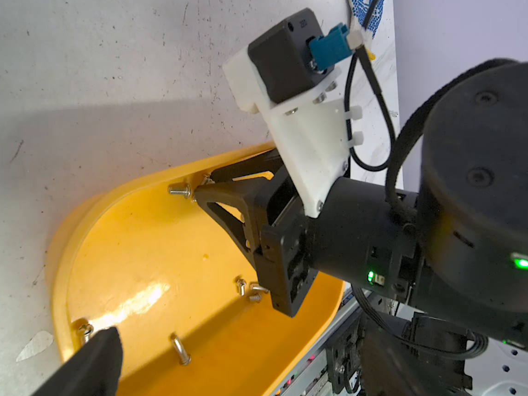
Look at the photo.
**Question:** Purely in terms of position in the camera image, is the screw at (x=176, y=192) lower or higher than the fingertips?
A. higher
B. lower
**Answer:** A. higher

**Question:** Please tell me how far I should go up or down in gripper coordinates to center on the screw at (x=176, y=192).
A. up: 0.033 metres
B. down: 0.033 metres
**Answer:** B. down: 0.033 metres

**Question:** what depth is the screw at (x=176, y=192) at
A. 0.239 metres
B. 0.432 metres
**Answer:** A. 0.239 metres

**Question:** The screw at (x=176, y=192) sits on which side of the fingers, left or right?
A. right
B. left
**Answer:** B. left

